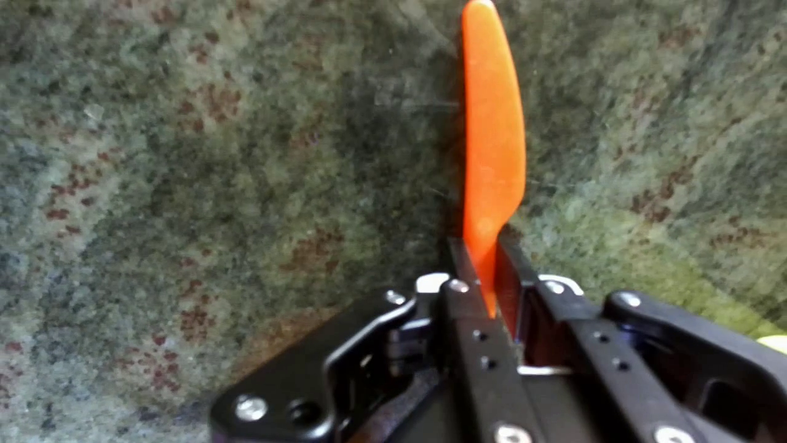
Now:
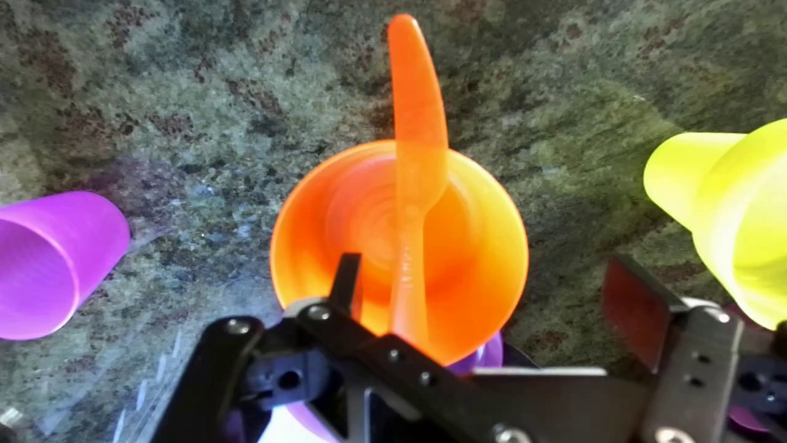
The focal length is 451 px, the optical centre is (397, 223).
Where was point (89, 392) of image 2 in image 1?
out of view
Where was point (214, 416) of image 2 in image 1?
on the gripper
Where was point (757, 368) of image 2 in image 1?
on the gripper
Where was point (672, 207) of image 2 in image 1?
out of view
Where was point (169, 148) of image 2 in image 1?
out of view
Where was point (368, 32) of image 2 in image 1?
[158, 331]
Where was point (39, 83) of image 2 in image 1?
out of view
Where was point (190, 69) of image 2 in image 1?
out of view
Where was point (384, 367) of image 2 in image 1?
on the gripper
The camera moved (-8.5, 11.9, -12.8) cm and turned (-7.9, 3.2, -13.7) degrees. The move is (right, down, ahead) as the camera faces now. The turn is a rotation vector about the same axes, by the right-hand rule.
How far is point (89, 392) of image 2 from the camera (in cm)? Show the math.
Match in image 1: out of view, so can't triangulate
Depth by eye: about 37.7 cm
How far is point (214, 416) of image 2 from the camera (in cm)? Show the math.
Match in image 1: it moves with the camera, so can't triangulate
Depth by eye: about 8.1 cm
